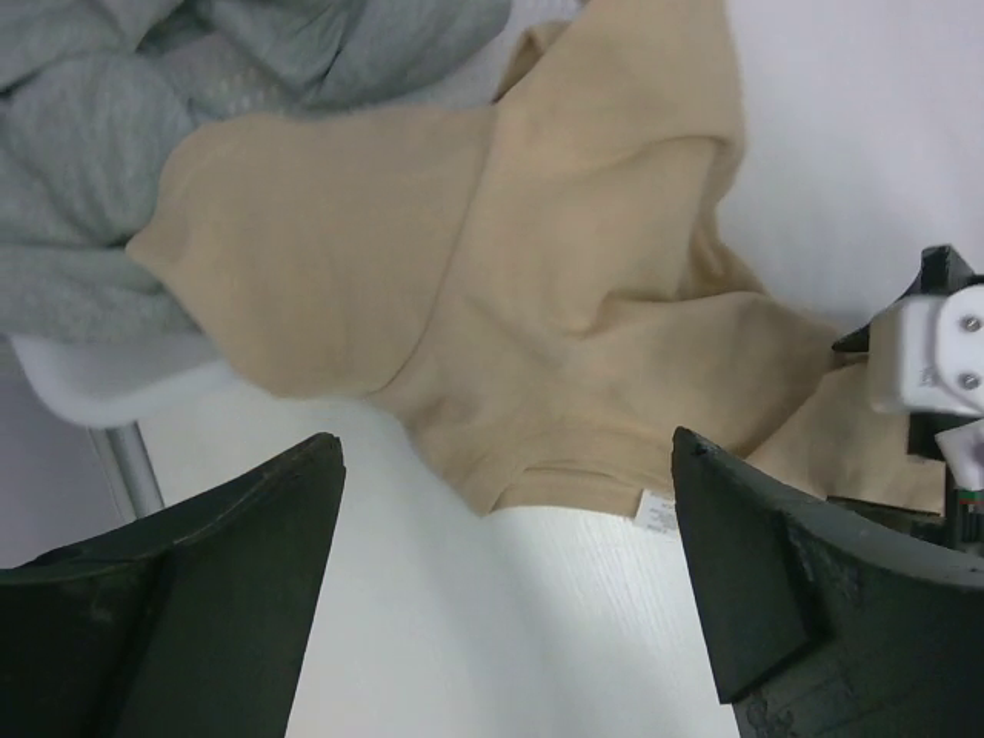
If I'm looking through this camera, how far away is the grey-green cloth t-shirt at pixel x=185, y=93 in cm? 34.2
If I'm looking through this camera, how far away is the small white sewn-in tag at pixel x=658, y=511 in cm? 38.8
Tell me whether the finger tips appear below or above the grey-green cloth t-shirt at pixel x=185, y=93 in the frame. below
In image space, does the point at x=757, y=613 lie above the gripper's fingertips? nope
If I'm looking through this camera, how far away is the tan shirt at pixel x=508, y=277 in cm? 27.4
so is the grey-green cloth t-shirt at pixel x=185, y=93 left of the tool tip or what yep
